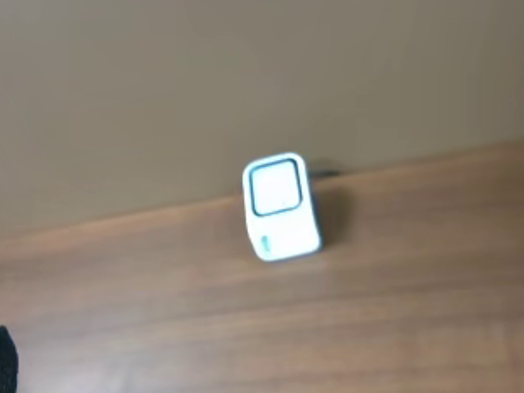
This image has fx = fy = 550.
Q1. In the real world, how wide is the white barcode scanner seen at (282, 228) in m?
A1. roughly 0.088 m

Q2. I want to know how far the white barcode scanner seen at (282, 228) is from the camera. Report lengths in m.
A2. 0.711 m, roughly.

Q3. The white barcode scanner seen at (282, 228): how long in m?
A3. Around 0.139 m long.

